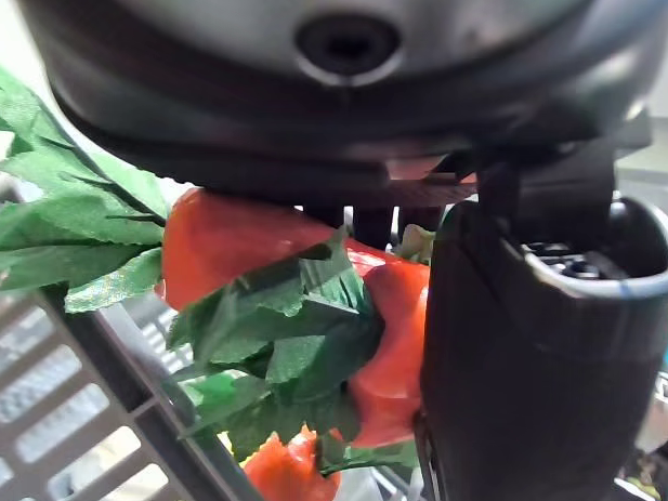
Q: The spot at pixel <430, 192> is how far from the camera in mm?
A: The camera sees the spot at pixel <430, 192> at a depth of 71 mm.
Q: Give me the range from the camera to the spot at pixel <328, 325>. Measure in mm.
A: The spot at pixel <328, 325> lies at roughly 76 mm from the camera.
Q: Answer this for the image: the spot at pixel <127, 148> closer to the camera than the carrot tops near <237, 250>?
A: Yes.
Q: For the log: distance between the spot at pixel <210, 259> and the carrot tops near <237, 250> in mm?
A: In the real scene, the spot at pixel <210, 259> and the carrot tops near <237, 250> are separated by 7 mm, point to point.
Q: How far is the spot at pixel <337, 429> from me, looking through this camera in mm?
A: By my estimate, the spot at pixel <337, 429> is 91 mm from the camera.
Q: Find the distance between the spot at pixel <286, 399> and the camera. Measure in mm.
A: The depth of the spot at pixel <286, 399> is 76 mm.
